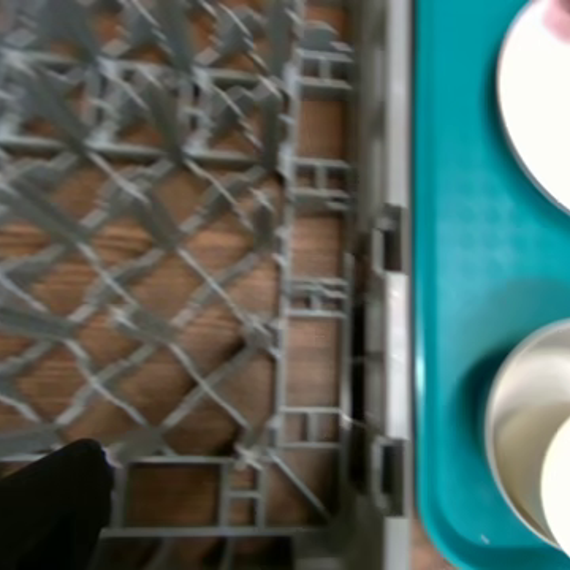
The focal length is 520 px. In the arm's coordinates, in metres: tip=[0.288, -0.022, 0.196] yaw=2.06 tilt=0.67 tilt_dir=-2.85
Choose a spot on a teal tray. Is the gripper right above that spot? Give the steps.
Teal tray: pixel (518, 269)
Going straight down, the gripper lands at: (300, 417)
Gap right in the image ≈ 0.135 m
Gap up in the image ≈ 0.091 m
Image right, in the arm's axes = (cos(yaw), sin(yaw)) = (cos(2.06), sin(2.06)) = (-0.470, 0.883)
Image up, in the arm's axes = (-sin(yaw), cos(yaw)) = (-0.883, -0.470)
Move = gap right × image right + gap up × image up = 0.135 × (-0.470, 0.883) + 0.091 × (-0.883, -0.470) = (-0.144, 0.076) m
Target = tip + move = (0.288, -0.022) + (-0.144, 0.076) = (0.144, 0.054) m
Length of the move = √((-0.144)² + 0.076²) = 0.163 m
Lined up (within 0.02 m)? 0.163 ≥ 0.02, so no
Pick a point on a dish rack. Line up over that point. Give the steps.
Dish rack: pixel (78, 132)
Going straight down, the gripper lands at: (300, 417)
Gap right in the image ≈ -0.123 m
Gap up in the image ≈ 0.146 m
Image right, in the arm's axes = (cos(yaw), sin(yaw)) = (cos(2.06), sin(2.06)) = (-0.470, 0.883)
Image up, in the arm's axes = (-sin(yaw), cos(yaw)) = (-0.883, -0.470)
Move = gap right × image right + gap up × image up = -0.123 × (-0.470, 0.883) + 0.146 × (-0.883, -0.470) = (-0.071, -0.177) m
Target = tip + move = (0.288, -0.022) + (-0.071, -0.177) = (0.217, -0.199) m
Length of the move = √((-0.071)² + (-0.177)²) = 0.191 m
Lined up before the move (within 0.02 m)? 0.191 ≥ 0.02, so no
